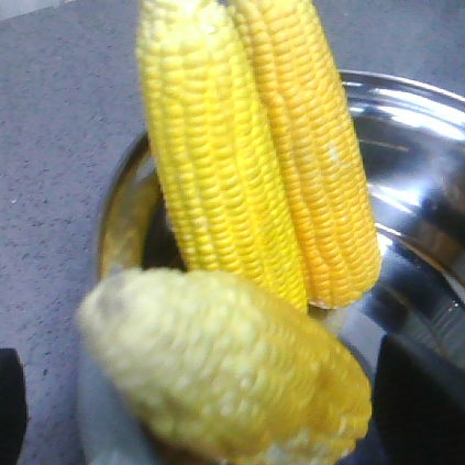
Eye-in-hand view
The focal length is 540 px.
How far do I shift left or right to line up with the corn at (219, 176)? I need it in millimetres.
right by 9 millimeters
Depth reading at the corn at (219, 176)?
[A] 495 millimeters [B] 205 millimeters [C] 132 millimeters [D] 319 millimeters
B
